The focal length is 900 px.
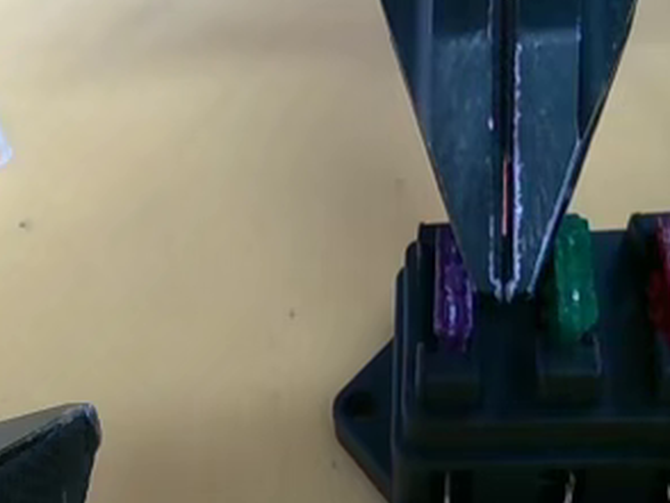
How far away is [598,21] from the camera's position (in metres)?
0.112

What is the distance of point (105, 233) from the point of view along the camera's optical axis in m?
0.193

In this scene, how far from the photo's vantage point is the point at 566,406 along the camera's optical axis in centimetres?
11.6

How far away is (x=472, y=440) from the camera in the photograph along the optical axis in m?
0.117

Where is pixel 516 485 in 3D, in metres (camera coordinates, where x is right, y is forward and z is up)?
(0.025, 0.122, -0.033)

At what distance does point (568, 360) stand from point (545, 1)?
0.044 m

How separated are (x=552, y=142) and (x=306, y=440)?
6.7 centimetres

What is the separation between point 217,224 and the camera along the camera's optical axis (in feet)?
0.623

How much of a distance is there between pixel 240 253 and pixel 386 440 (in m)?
0.059

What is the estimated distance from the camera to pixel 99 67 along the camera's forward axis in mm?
235

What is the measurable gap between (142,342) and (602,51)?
0.327ft

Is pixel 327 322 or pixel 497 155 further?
pixel 327 322

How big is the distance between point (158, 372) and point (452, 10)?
0.288ft

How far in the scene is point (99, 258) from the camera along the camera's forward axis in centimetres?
18.8

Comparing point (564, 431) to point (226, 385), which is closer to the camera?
point (564, 431)

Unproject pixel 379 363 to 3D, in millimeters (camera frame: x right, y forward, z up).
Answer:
(7, 148, -19)

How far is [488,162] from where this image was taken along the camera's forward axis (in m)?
0.112

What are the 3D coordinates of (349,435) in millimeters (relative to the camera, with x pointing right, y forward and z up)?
(2, 141, -30)

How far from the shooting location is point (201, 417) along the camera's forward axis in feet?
0.513

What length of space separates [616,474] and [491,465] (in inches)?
0.76
